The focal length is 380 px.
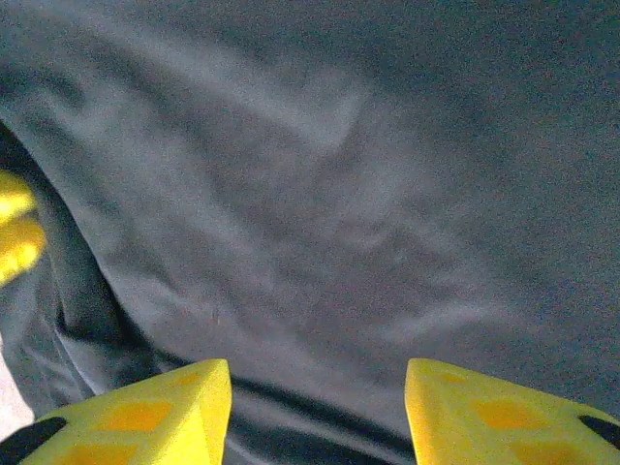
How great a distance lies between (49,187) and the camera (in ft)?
0.908

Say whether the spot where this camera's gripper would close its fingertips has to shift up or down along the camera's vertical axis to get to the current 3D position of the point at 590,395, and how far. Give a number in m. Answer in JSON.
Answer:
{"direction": "down", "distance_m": 0.036}

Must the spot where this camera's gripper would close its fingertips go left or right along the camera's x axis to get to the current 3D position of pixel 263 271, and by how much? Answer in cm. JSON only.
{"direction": "left", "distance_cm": 3.0}

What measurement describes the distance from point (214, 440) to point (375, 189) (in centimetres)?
13.9

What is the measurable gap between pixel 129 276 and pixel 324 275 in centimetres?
15.5

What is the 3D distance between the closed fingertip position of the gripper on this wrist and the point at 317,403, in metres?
0.152

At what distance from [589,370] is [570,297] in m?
0.034

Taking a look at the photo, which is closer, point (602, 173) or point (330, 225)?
point (602, 173)

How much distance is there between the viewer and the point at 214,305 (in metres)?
0.247

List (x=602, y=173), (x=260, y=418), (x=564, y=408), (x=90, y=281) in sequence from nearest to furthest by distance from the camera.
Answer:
1. (x=564, y=408)
2. (x=602, y=173)
3. (x=260, y=418)
4. (x=90, y=281)

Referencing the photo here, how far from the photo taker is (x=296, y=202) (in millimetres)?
210

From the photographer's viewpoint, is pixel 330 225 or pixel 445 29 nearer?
pixel 445 29

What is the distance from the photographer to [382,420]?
0.213m

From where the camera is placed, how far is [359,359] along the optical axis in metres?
0.211

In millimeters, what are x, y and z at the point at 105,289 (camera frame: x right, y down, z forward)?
(-156, 40, 285)

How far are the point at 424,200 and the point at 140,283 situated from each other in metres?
0.206

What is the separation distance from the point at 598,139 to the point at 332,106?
0.378 ft

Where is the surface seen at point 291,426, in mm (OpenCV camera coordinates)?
(-13, 122, 241)

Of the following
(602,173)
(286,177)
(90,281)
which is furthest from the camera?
(90,281)

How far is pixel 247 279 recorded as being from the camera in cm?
23.3

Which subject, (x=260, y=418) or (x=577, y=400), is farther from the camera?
(x=260, y=418)

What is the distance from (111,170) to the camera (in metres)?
0.264

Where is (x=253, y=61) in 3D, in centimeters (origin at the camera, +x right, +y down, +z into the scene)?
(-3.2, -9.5, 20.5)

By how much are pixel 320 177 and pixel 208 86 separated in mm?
87

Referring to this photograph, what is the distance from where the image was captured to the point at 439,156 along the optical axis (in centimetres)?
17.6

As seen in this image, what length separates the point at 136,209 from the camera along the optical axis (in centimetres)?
26.1

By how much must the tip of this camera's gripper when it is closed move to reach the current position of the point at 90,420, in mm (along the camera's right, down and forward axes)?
(-38, -4, -30)
